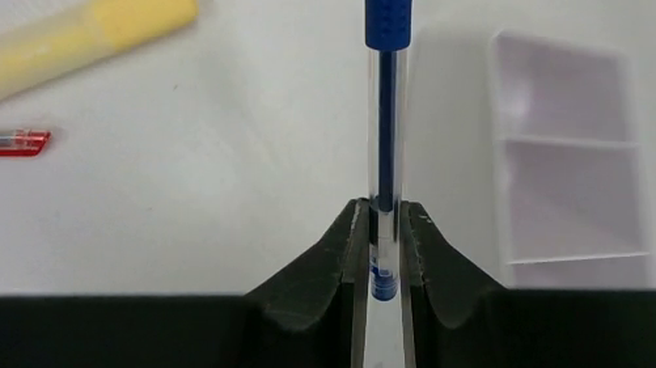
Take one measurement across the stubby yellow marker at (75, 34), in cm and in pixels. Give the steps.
Real size ≈ 2.4 cm
Endpoints: (66, 10), (87, 65)
Size in the image = √((87 - 66)² + (65 - 10)²) = 59 px
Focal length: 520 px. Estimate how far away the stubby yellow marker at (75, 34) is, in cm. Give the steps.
Distance = focal length × real size / size in the image = 520 × 2.4 / 59 = 21.2 cm
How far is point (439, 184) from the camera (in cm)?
33.2
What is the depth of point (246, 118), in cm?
27.2
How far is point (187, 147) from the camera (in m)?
0.262
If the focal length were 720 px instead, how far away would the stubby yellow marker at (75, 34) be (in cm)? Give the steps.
Distance = focal length × real size / size in the image = 720 × 2.4 / 59 = 29.3 cm
